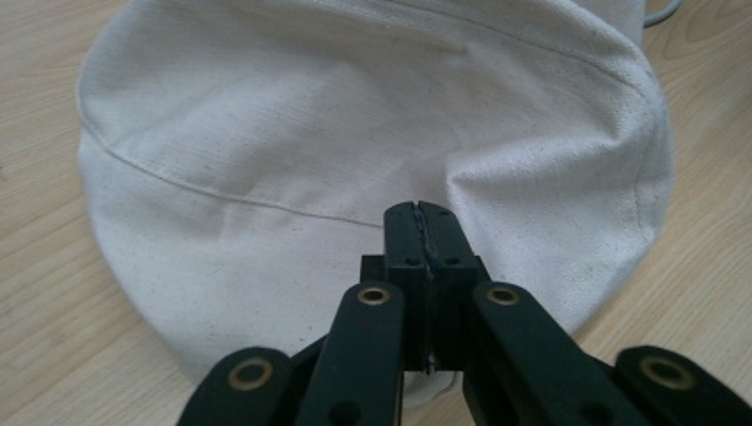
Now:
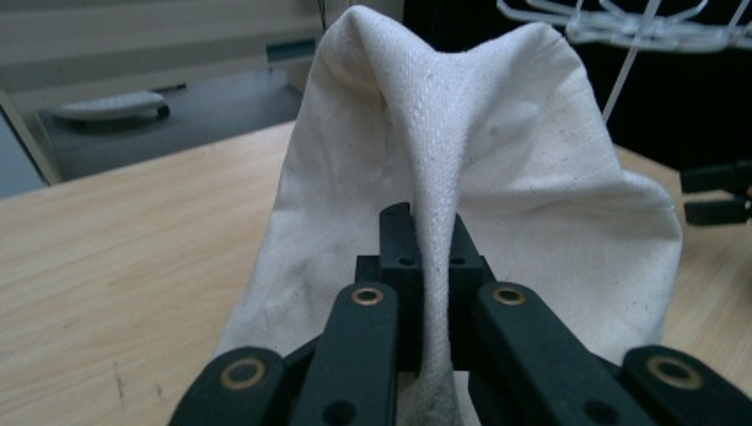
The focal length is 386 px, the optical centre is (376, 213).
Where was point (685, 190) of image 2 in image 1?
out of view
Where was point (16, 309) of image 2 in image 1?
out of view
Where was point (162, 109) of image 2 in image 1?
out of view
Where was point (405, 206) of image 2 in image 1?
moved
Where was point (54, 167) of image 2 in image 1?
out of view
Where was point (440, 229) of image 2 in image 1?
moved
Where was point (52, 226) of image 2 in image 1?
out of view
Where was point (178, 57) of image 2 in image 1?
out of view
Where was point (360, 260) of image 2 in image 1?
on the gripper
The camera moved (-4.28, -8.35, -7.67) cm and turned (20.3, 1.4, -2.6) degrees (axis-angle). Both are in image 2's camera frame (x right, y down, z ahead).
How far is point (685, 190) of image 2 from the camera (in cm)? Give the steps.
Match in image 1: out of view, so can't triangulate
Depth: about 37.9 cm
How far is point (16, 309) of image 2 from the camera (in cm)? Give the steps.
Match in image 1: out of view, so can't triangulate
Depth: about 29.6 cm
